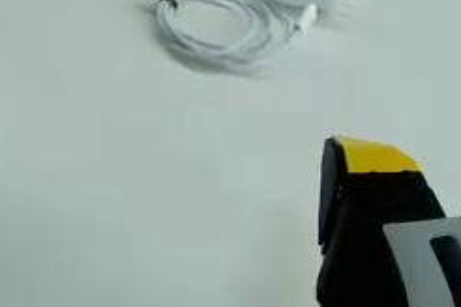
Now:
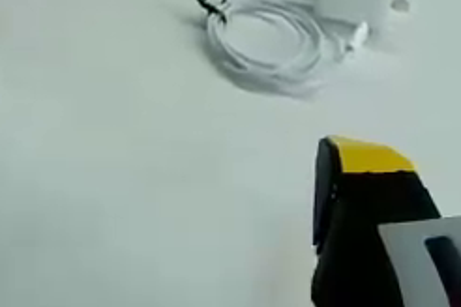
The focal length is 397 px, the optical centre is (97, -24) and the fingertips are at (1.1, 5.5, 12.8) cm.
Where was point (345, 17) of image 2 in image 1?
[295, 0]
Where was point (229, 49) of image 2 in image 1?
[178, 33]
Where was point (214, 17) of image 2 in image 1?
[165, 3]
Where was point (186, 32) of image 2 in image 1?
[139, 19]
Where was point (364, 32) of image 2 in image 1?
[313, 13]
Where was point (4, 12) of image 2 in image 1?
out of view
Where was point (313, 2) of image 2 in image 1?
out of view
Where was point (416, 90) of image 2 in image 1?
[370, 69]
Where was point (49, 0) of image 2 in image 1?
out of view
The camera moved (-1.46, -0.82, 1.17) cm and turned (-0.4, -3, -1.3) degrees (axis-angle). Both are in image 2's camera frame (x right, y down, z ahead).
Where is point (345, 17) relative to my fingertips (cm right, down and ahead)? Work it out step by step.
Match in image 1: (295, 0)
Lens distortion: too large to triangulate
Depth: about 19.7 cm
Right of the camera: about 14.4 cm
Down from the camera: about 2.4 cm
From the fingertips = (right, down, depth) - fingertips = (14.4, 2.4, 19.7) - (1.1, 5.5, 12.8) = (13.3, -3.1, 6.9) cm
Is that point where the fingertips would close? no
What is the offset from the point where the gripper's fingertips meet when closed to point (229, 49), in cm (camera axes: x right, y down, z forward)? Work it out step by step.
Match in image 1: (178, 33)
Lens distortion: too large to triangulate
Depth: about 19.2 cm
Right of the camera: about 6.7 cm
Down from the camera: about 3.7 cm
From the fingertips = (right, down, depth) - fingertips = (6.7, 3.7, 19.2) - (1.1, 5.5, 12.8) = (5.6, -1.8, 6.4) cm
Is that point where the fingertips would close? no
